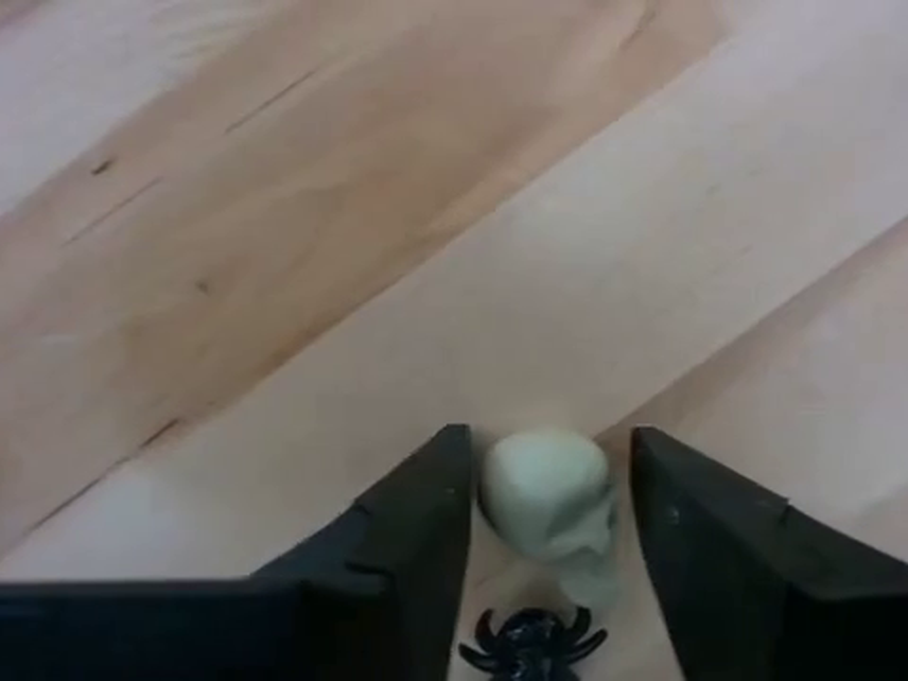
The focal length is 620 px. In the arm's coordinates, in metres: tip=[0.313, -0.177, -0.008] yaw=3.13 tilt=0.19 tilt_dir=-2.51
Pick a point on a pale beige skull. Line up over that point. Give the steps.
Pale beige skull: at (549, 494)
Spot straight below the gripper: (553, 452)
Gap right in the image ≈ -0.003 m
Gap up in the image ≈ -0.002 m
Image right, in the arm's axes = (cos(yaw), sin(yaw)) = (cos(3.13), sin(3.13)) = (-1.000, 0.012)
Image up, in the arm's axes = (-sin(yaw), cos(yaw)) = (-0.012, -1.000)
Move = gap right × image right + gap up × image up = -0.003 × (-1.000, 0.012) + (-0.002) × (-0.012, -1.000) = (0.003, 0.002) m
New position = tip + move = (0.313, -0.177) + (0.003, 0.002) = (0.316, -0.175) m
Length of the move = √(0.003² + 0.002²) = 0.004 m
Lined up before moving (within 0.02 m)? 0.004 < 0.02, so yes
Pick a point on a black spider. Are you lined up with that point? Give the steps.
Black spider: at (530, 636)
Spot straight below the gripper: (553, 452)
Gap right in the image ≈ -0.005 m
Gap up in the image ≈ -0.036 m
Image right, in the arm's axes = (cos(yaw), sin(yaw)) = (cos(3.13), sin(3.13)) = (-1.000, 0.012)
Image up, in the arm's axes = (-sin(yaw), cos(yaw)) = (-0.012, -1.000)
Move = gap right × image right + gap up × image up = -0.005 × (-1.000, 0.012) + (-0.036) × (-0.012, -1.000) = (0.005, 0.036) m
New position = tip + move = (0.313, -0.177) + (0.005, 0.036) = (0.318, -0.141) m
Length of the move = √(0.005² + 0.036²) = 0.036 m
Lined up (within 0.02 m)? 0.036 ≥ 0.02, so no
